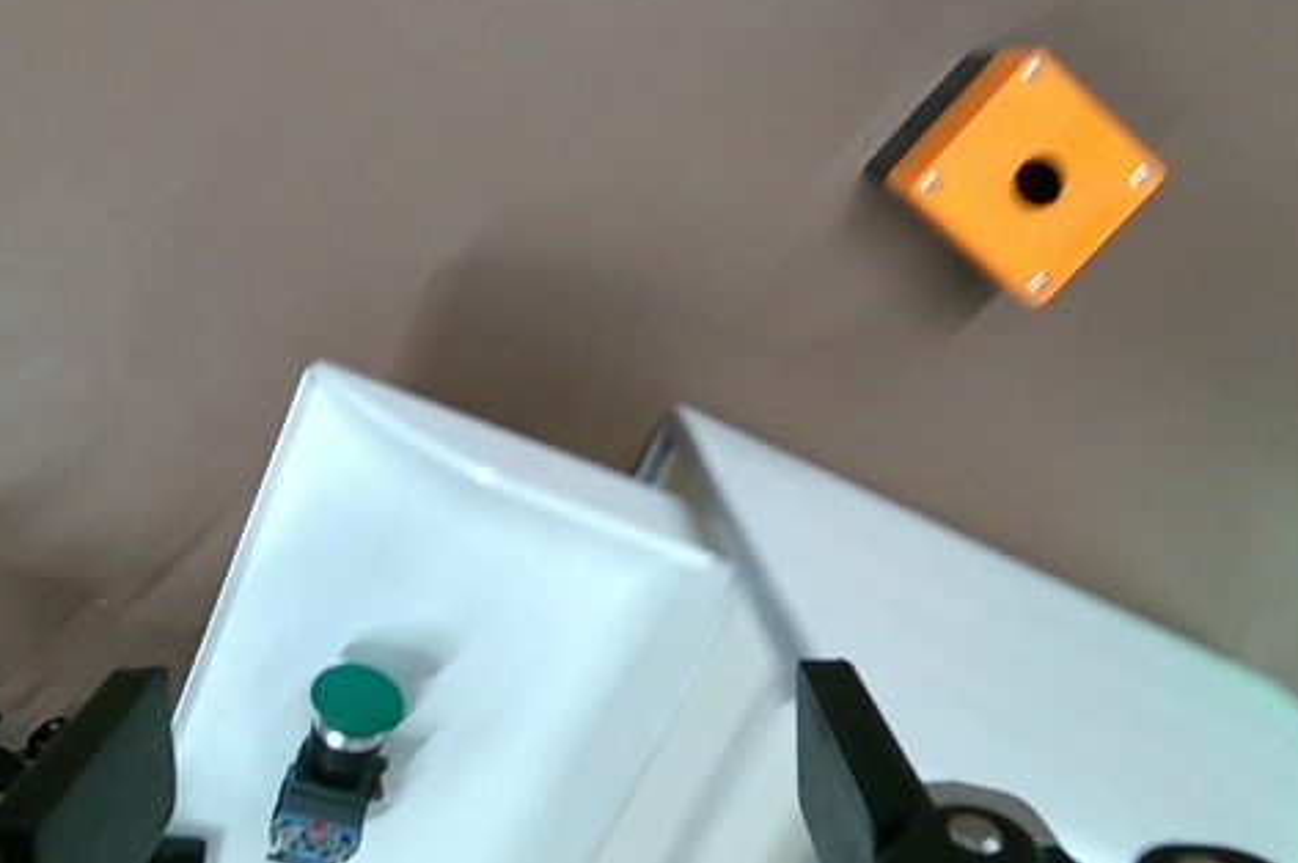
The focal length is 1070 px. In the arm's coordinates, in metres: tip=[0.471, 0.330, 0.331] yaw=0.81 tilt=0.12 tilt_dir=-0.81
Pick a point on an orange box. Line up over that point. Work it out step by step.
Orange box: at (1007, 160)
Spot straight below the gripper: (526, 259)
Error right in the picture ≈ 0.193 m
Error up in the picture ≈ 0.050 m
Picture right, in the arm's axes = (cos(yaw), sin(yaw)) = (cos(0.81), sin(0.81)) = (0.689, 0.724)
Picture up, in the arm's axes = (-sin(yaw), cos(yaw)) = (-0.724, 0.689)
Move = error right · picture right + error up · picture up = 0.193 · (0.689, 0.724) + 0.050 · (-0.724, 0.689) = (0.097, 0.174) m
New position = tip + move = (0.471, 0.330) + (0.097, 0.174) = (0.568, 0.504) m
Distance to move = √(0.097² + 0.174²) = 0.199 m
Lined up to begin with (within 0.02 m)? 0.199 ≥ 0.02, so no
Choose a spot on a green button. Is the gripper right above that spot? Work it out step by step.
Green button: at (361, 704)
Spot straight below the gripper: (526, 259)
Error right in the picture ≈ -0.064 m
Error up in the picture ≈ -0.156 m
Picture right, in the arm's axes = (cos(yaw), sin(yaw)) = (cos(0.81), sin(0.81)) = (0.689, 0.724)
Picture up, in the arm's axes = (-sin(yaw), cos(yaw)) = (-0.724, 0.689)
Move = error right · picture right + error up · picture up = -0.064 · (0.689, 0.724) + (-0.156) · (-0.724, 0.689) = (0.069, -0.154) m
New position = tip + move = (0.471, 0.330) + (0.069, -0.154) = (0.540, 0.176) m
Distance to move = √(0.069² + (-0.154)²) = 0.169 m
Lined up (within 0.02 m)? 0.169 ≥ 0.02, so no
